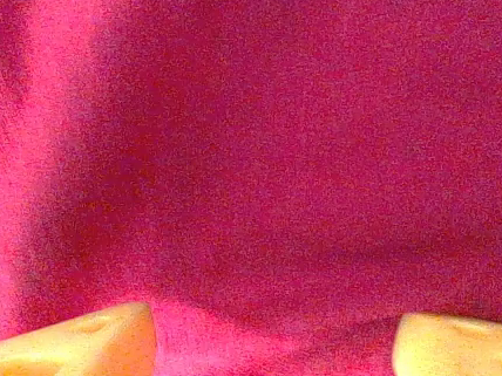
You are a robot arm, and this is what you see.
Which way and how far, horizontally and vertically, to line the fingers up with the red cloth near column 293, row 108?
0.0 cm right / 4.4 cm up
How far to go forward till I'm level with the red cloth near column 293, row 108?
0.6 cm
